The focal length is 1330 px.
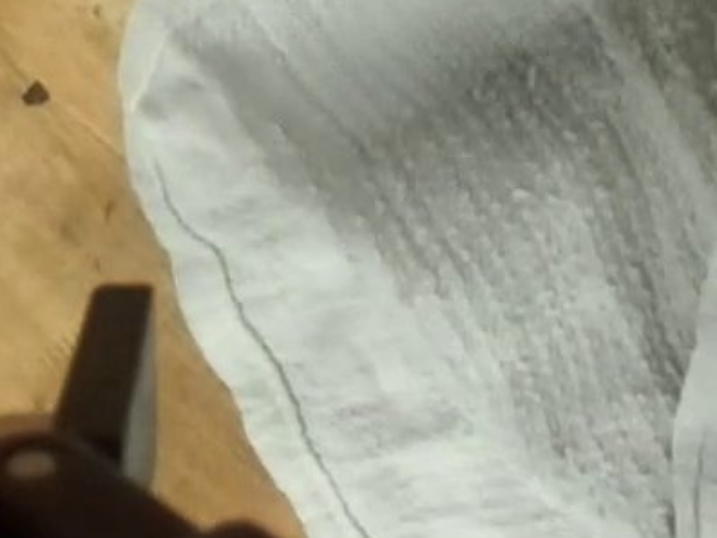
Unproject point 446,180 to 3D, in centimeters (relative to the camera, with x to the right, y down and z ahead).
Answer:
(1.6, -1.7, 24.8)

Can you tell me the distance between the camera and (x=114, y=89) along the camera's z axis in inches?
10.59

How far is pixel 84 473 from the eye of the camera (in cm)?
11.5

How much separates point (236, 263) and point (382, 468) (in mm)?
56

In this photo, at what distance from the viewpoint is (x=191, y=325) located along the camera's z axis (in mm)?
285

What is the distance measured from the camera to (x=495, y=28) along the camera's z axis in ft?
0.778

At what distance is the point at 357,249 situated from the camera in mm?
258

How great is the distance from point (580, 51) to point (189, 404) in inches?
4.93

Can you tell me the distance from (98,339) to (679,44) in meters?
0.128

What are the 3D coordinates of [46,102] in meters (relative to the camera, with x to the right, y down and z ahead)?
(-0.066, -0.035, 0.275)

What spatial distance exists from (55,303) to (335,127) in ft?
0.292

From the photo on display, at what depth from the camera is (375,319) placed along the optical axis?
27.0 cm

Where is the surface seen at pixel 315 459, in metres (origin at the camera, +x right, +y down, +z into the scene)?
(-0.010, 0.041, 0.294)

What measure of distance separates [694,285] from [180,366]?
4.63 inches

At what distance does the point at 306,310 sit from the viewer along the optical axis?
273 mm

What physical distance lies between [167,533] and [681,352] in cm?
15.9

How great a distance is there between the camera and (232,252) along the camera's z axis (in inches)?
10.62

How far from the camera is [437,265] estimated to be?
0.255 metres
